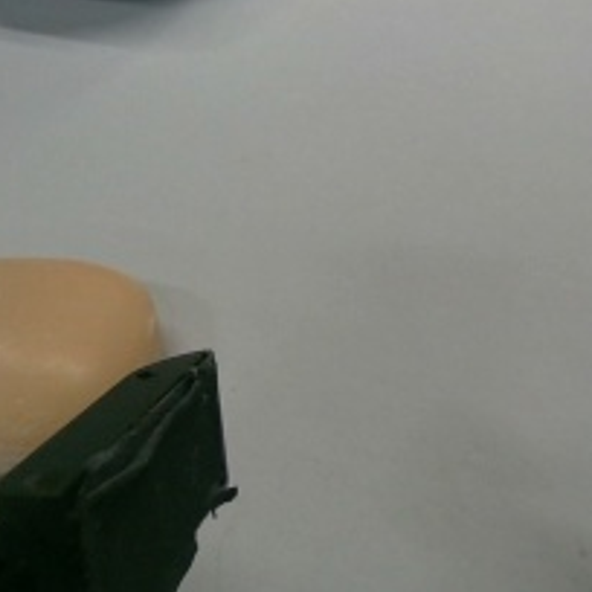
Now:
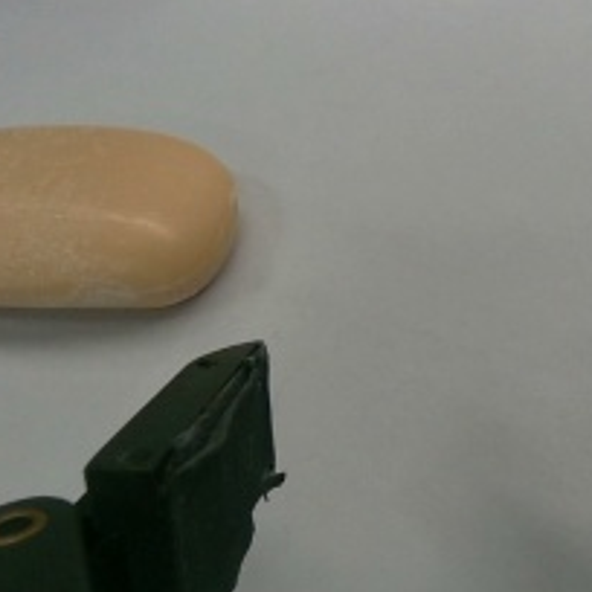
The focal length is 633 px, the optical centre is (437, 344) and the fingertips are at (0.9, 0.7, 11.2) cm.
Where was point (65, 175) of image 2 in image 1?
out of view
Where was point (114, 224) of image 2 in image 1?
[12, 380]
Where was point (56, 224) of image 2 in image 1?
out of view
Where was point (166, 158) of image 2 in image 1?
[71, 289]
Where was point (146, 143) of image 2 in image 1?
[48, 275]
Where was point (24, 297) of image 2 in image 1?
out of view
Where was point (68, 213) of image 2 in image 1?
out of view
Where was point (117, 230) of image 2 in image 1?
[15, 386]
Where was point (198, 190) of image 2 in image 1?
[109, 322]
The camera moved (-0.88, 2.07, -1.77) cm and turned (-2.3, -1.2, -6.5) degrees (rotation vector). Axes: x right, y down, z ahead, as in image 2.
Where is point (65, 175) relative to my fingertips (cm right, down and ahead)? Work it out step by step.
Same point in image 1: out of view, so can't triangulate
Depth ≈ 15.5 cm
Right of the camera = (x - centre x) · depth / focal length = (65 - 437) · 15.5 / 633 = -9.1 cm
Down from the camera = (y - centre y) · depth / focal length = (175 - 344) · 15.5 / 633 = -4.1 cm
Offset = (right, down, depth) - fingertips = (-9.1, -4.1, 15.5) - (0.9, 0.7, 11.2) = (-10.0, -4.8, 4.3) cm
Between the fingers? no
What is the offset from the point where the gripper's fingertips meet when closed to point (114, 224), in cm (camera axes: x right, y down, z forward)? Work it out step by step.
Same point in image 1: (12, 380)
Lens distortion: small
With the camera's turn undone = (12, 380) rotated by (2.3, 1.2, 6.5) degrees = (31, 307)
Shift in x = 31 - 114 = -83 px
Pixels from centre = 31 - 437 = -406 px
Depth = (focal length · move right - pixels from centre · move ahead) / shift = (633 · (-0.88) - (-406) · (-1.77)) / (-83) = (-557.04 - 718.62) / (-83) = -1275.66 / (-83) = 15.4 cm
Right of the camera = (x - centre x) · depth / focal length = (114 - 437) · 15.4 / 633 = -7.9 cm
Down from the camera = (y - centre y) · depth / focal length = (224 - 344) · 15.4 / 633 = -2.9 cm
Offset = (right, down, depth) - fingertips = (-7.9, -2.9, 15.4) - (0.9, 0.7, 11.2) = (-8.8, -3.6, 4.2) cm
Between the fingers? no
